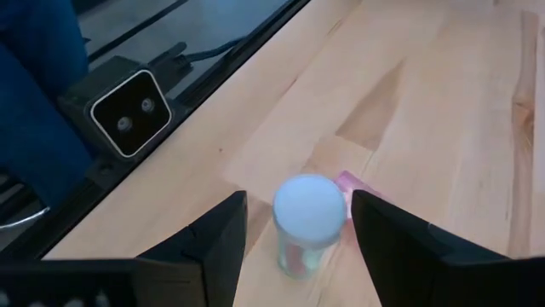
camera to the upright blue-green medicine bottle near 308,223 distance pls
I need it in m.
0.095 m
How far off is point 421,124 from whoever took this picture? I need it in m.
0.201 m
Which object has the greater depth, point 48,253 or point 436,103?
Point 436,103
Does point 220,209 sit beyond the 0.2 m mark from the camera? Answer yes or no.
No
